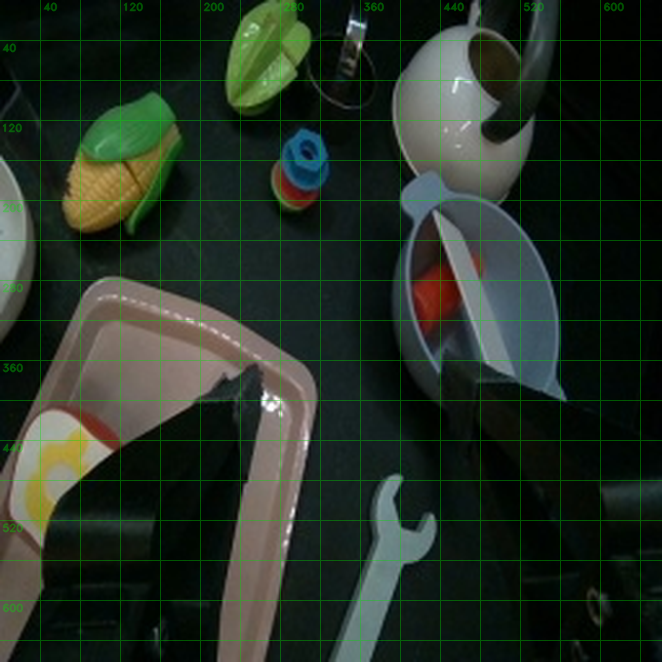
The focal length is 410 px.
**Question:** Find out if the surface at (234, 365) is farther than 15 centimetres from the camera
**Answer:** Yes

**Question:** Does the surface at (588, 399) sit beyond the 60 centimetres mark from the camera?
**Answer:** No

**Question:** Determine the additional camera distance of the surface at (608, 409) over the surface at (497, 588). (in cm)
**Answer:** 8.1 centimetres

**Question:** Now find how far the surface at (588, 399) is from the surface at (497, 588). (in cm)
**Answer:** 17.6 centimetres

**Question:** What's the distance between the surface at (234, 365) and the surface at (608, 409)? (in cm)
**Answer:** 36.4 centimetres

